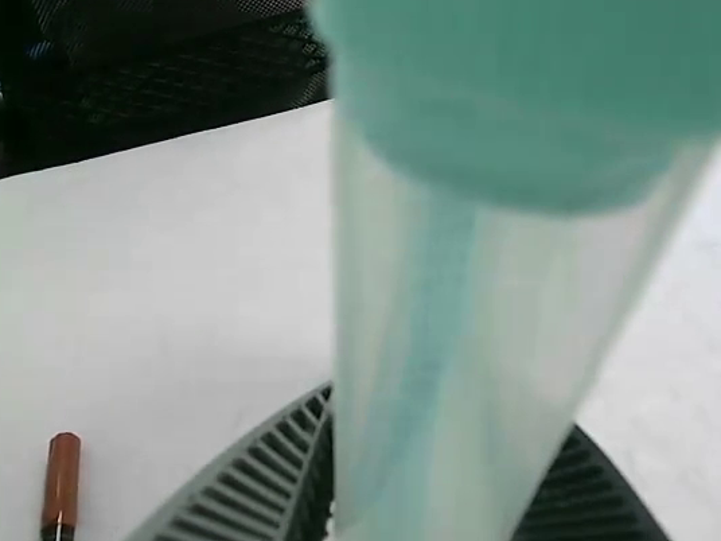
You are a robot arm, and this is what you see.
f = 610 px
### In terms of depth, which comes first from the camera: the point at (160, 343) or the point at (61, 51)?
the point at (160, 343)

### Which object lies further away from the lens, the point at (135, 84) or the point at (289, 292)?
the point at (135, 84)

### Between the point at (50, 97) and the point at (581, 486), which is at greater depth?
the point at (50, 97)

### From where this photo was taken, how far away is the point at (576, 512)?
9.1 cm

